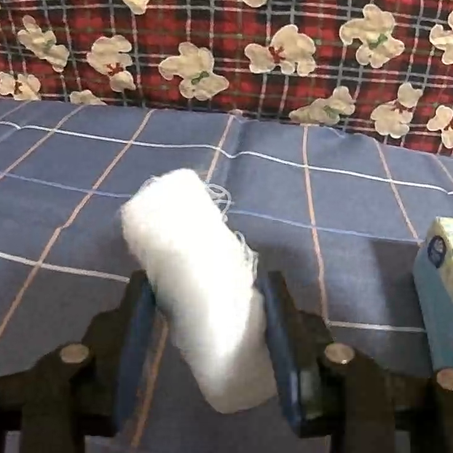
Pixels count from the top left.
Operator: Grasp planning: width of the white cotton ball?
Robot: 31 millimeters
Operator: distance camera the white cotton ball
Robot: 109 millimeters
